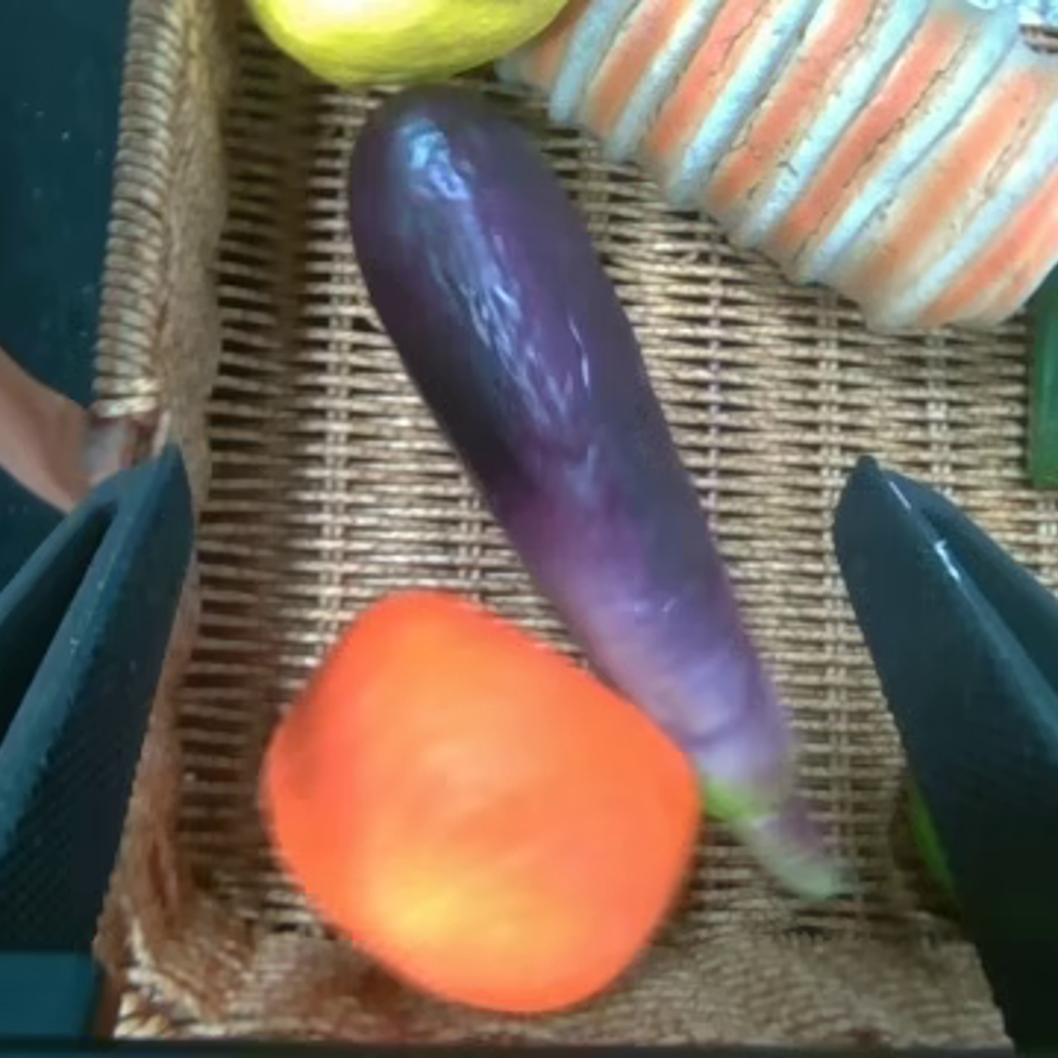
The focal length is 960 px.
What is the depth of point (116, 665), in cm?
10.1
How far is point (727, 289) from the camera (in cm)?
23.1
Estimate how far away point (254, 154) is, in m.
0.220
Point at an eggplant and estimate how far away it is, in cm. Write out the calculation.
Pixel: (477, 254)
Endpoints: (513, 545), (679, 462)
Apparent size = √((679 - 513)² + (545 - 462)²) = 186 px
Actual size ≈ 3.4 cm
Depth = focal length × actual size / apparent size = 960 × 3.4 / 186 = 17.5 cm
